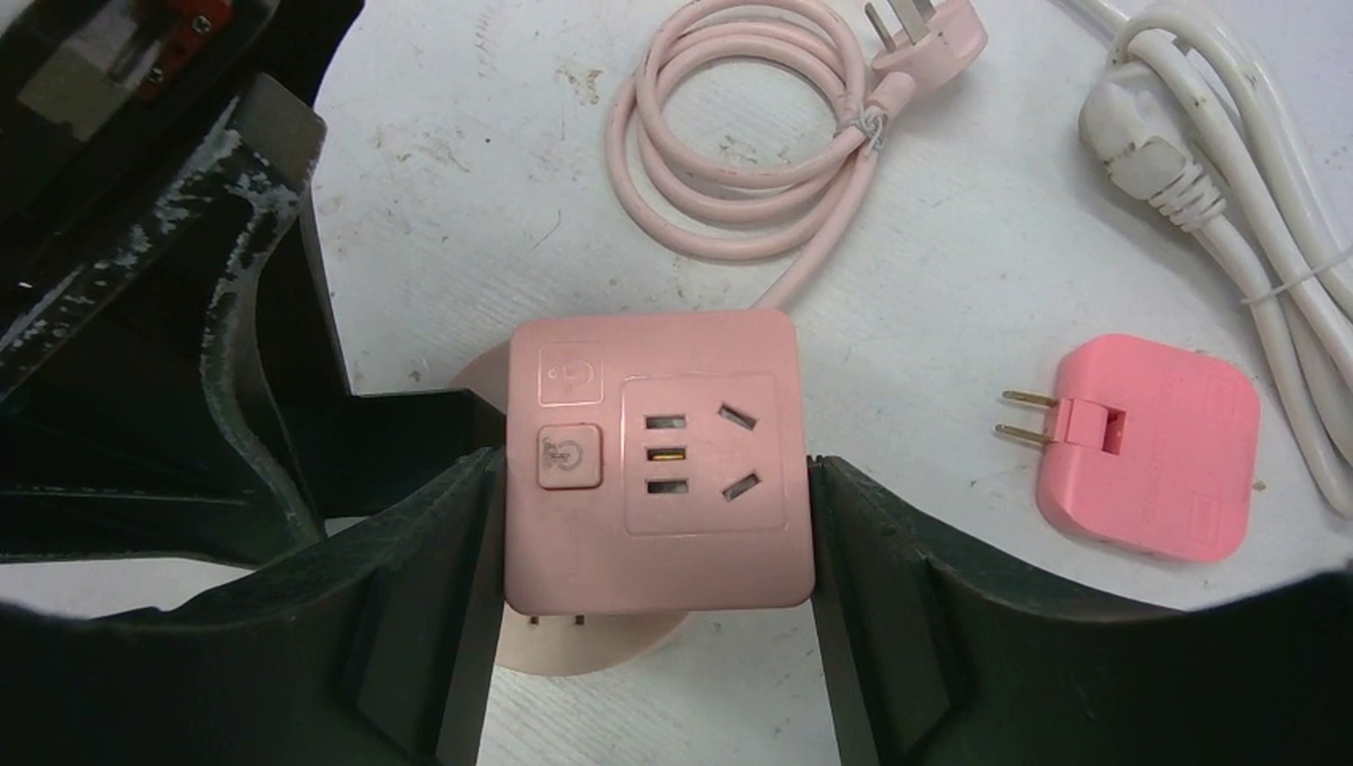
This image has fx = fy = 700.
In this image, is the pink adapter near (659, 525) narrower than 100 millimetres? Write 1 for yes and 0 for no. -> 1
